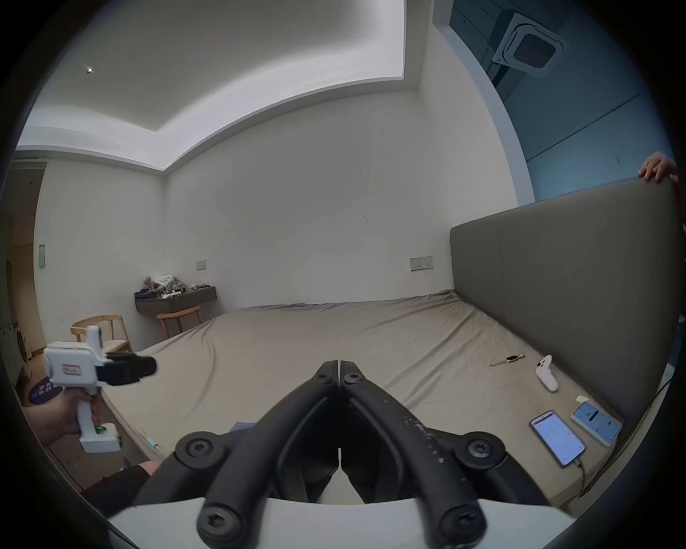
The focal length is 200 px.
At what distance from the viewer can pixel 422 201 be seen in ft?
4.66

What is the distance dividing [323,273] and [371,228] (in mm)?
521

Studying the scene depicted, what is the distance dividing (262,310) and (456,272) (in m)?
1.59

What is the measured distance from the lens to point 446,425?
33.3 centimetres

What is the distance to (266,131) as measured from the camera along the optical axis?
5.151ft

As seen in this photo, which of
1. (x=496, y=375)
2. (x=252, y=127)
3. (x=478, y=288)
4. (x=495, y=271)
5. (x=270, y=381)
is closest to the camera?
(x=496, y=375)

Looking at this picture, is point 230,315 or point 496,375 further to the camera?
point 230,315

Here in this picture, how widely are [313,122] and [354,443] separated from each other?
2047 millimetres

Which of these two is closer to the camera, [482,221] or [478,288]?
[482,221]

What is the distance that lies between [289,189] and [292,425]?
70.38 inches

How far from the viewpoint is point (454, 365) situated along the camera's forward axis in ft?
1.81

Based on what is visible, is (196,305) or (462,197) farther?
(196,305)

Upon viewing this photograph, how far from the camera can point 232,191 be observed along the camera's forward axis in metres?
1.71

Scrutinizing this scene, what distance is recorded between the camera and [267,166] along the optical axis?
5.285 ft

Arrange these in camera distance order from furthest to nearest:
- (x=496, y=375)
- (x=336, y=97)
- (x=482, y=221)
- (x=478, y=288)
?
(x=336, y=97), (x=478, y=288), (x=482, y=221), (x=496, y=375)

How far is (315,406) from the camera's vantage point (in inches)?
2.73

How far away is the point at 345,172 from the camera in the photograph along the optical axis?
59.08 inches

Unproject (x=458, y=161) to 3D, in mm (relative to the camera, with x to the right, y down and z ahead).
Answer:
(749, -739, 1051)

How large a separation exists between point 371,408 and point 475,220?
3.797 feet

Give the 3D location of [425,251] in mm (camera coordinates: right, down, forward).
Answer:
(629, -184, 1463)

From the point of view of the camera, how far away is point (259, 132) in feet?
5.20

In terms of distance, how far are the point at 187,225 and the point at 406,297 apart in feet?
8.08

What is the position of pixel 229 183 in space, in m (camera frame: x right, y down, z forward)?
(-1.142, -0.925, 1.702)
